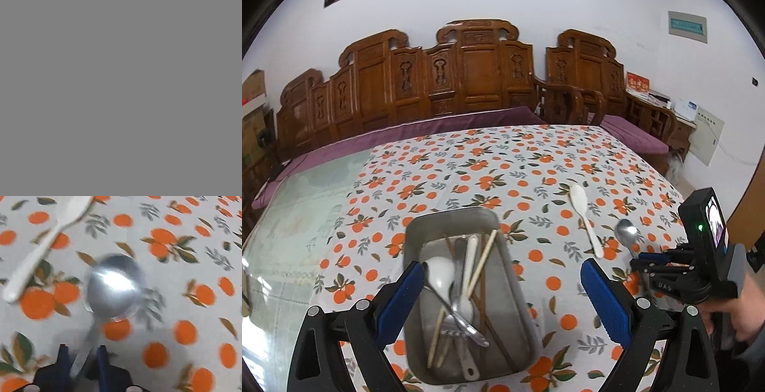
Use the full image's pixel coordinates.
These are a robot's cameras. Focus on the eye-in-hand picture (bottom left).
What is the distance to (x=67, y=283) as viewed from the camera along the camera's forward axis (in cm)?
15.1

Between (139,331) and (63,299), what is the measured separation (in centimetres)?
6.0

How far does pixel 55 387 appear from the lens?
0.077 metres

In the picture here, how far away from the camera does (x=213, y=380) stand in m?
0.133

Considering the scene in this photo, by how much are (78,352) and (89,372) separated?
0.050 ft

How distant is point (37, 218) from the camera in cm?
18.5

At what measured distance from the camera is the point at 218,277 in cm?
18.7

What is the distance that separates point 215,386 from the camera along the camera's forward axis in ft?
0.429

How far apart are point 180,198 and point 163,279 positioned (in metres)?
0.156

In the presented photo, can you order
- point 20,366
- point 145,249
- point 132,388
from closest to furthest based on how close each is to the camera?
point 132,388 → point 20,366 → point 145,249

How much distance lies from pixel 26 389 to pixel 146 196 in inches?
9.73

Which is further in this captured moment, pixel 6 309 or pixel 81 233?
pixel 81 233

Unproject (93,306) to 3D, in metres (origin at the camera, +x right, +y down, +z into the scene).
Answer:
(-0.018, 0.009, 0.133)

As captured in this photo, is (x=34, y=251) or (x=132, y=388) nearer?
(x=132, y=388)

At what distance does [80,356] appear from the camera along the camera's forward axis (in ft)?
0.409

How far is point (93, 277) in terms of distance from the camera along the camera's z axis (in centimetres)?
13.0

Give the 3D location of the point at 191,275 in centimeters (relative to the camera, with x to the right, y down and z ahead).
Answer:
(6.6, -1.7, 18.0)
